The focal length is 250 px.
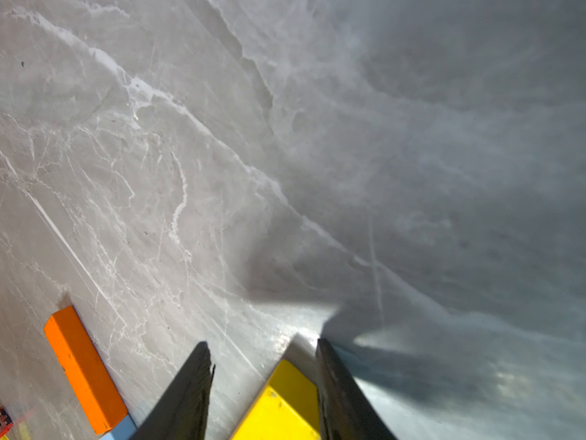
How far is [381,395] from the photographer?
0.095m

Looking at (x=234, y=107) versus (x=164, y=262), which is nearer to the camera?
(x=234, y=107)

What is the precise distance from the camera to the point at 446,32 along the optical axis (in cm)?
6.6

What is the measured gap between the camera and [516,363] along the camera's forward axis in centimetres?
7.7

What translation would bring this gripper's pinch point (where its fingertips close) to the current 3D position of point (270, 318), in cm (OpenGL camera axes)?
(0.1, 1.0, -1.0)

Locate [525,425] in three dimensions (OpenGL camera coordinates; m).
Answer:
(0.065, -0.055, -0.080)

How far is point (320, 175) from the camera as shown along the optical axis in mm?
85

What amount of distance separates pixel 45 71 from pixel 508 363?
0.248 metres

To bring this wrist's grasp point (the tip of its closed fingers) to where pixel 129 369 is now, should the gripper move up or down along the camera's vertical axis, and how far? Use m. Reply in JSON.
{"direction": "down", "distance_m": 0.048}

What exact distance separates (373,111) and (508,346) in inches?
2.85

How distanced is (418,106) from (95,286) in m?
0.205

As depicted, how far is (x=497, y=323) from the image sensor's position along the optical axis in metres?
0.077

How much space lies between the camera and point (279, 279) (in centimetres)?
10.0

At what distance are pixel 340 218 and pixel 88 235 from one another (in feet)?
0.536

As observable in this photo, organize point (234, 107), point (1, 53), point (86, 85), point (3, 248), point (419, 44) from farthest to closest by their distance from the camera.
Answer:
point (3, 248)
point (1, 53)
point (86, 85)
point (234, 107)
point (419, 44)

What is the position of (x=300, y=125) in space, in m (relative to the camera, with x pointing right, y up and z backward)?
(0.002, 0.030, -0.084)

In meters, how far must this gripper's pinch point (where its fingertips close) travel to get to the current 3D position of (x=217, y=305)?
0.035

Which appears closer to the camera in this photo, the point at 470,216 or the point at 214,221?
the point at 470,216

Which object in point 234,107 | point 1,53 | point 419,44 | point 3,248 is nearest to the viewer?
point 419,44

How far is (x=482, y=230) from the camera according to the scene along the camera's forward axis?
0.240 ft

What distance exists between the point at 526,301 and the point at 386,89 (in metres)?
0.065

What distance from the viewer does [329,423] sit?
0.273 ft

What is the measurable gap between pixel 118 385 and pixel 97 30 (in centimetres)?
21.5

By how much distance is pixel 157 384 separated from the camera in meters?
0.151

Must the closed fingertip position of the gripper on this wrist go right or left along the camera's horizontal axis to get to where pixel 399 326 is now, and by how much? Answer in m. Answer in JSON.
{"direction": "right", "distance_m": 0.046}

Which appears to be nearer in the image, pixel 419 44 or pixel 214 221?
pixel 419 44

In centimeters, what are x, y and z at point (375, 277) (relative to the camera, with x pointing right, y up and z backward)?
(2.7, -1.8, -8.6)
